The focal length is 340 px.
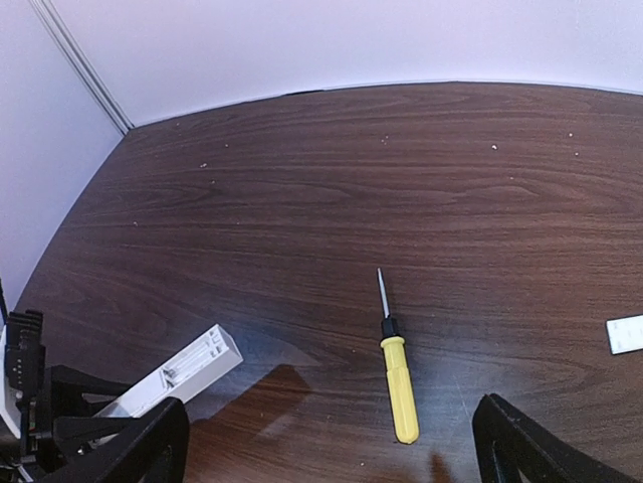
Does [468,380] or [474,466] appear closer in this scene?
[474,466]

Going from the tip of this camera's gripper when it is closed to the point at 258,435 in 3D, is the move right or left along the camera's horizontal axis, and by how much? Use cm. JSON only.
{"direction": "left", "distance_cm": 5.8}

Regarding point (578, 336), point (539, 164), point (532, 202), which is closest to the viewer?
point (578, 336)

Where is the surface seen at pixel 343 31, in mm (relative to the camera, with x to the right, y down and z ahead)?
(26, -328, 472)

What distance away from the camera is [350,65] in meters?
0.520

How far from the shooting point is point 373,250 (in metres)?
0.326

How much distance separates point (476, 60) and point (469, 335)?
0.424 m

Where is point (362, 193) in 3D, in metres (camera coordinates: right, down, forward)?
(0.039, -0.050, 0.374)

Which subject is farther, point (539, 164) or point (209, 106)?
point (209, 106)

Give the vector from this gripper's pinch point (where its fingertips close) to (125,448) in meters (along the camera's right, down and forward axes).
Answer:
(-0.049, -0.006, -0.033)

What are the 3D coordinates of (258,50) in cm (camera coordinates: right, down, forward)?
(-12.0, -33.2, 53.2)

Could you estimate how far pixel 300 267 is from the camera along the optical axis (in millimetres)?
337

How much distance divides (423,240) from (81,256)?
523 mm

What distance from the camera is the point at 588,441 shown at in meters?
0.170

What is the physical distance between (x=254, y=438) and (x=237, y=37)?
0.594 meters

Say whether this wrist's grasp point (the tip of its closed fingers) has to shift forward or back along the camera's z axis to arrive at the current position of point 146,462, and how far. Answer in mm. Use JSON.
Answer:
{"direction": "back", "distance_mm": 26}

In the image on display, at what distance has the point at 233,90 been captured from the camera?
0.612 metres

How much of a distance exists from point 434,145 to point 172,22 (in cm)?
52.3

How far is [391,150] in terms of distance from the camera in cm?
40.5

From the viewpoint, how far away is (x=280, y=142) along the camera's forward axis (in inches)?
18.80

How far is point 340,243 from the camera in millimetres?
342

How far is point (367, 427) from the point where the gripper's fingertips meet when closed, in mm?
167

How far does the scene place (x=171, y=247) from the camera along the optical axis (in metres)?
0.411

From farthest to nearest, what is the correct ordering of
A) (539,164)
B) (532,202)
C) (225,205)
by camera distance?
(225,205) > (539,164) > (532,202)

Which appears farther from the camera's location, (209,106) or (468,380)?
(209,106)

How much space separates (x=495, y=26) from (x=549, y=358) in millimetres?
451

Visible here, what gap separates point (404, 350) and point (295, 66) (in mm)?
496
